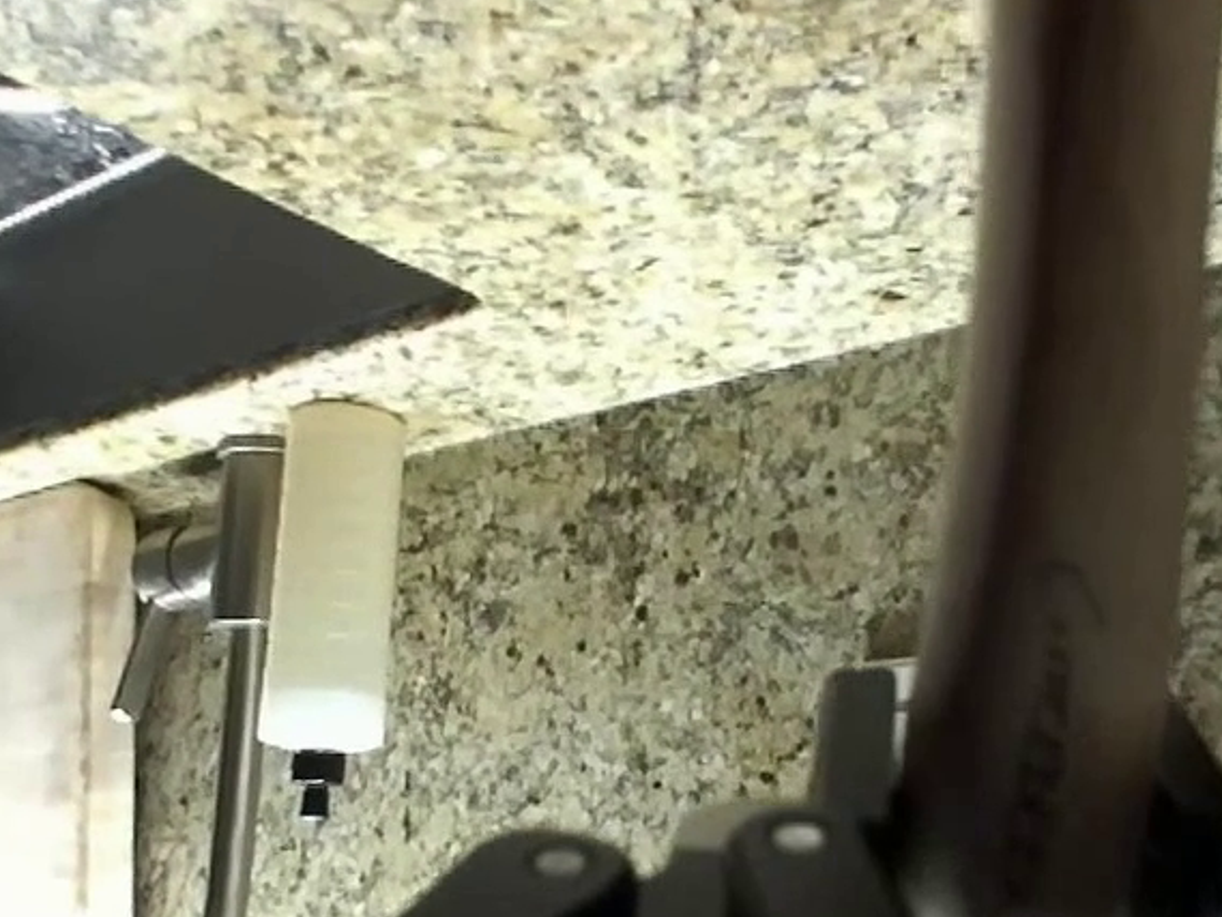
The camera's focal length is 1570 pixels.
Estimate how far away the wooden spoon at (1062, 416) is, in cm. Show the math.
Physical size ~ 2.0 cm
Edge pixels: (962, 407), (1193, 430)
Apparent size = sqrt((1193 - 962)**2 + (430 - 407)**2) = 232 px
Distance from the camera = focal length * physical size / apparent size = 1570 * 2.0 / 232 = 13.5 cm
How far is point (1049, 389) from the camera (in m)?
0.135
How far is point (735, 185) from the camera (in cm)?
57.6
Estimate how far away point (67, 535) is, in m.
0.990
